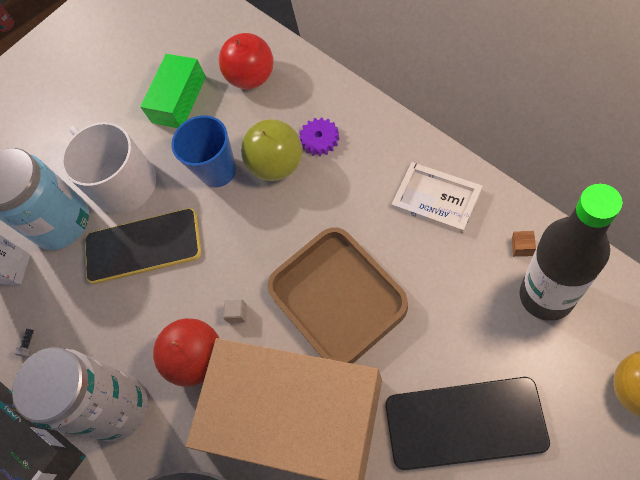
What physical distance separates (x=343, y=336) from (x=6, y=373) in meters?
0.411

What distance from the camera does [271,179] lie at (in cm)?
77.0

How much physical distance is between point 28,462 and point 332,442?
12.52 inches

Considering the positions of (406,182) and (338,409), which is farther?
(406,182)

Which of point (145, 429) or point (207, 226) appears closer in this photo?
point (145, 429)

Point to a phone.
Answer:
(466, 423)

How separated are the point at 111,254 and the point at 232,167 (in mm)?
188

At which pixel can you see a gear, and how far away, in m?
(321, 142), 0.799 m

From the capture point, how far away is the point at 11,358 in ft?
2.490

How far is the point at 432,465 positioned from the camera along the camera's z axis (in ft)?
2.075

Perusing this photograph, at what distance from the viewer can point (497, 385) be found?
653mm

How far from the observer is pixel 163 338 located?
0.669 m

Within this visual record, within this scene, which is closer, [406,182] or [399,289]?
[399,289]

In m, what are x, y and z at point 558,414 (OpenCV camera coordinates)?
(0.245, 0.179, 0.640)

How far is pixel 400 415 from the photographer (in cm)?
65.6

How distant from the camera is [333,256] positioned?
74.4 cm

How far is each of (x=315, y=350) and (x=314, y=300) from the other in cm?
5.8

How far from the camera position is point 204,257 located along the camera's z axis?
773mm

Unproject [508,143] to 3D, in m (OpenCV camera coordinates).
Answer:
(0.361, -0.185, 1.194)
